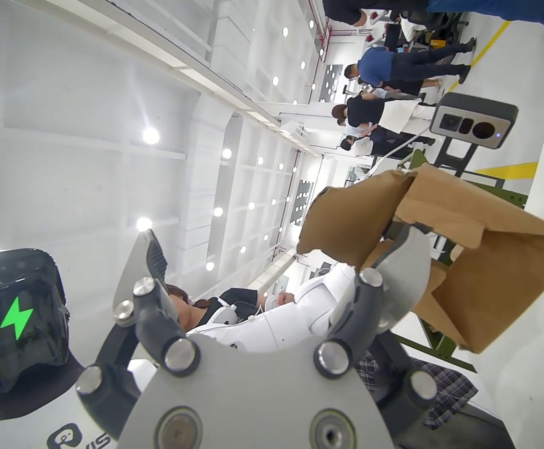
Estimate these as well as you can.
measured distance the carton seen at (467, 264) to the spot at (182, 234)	4.5 m
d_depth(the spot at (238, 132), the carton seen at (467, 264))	4.5 m
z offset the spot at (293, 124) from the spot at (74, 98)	2.4 m
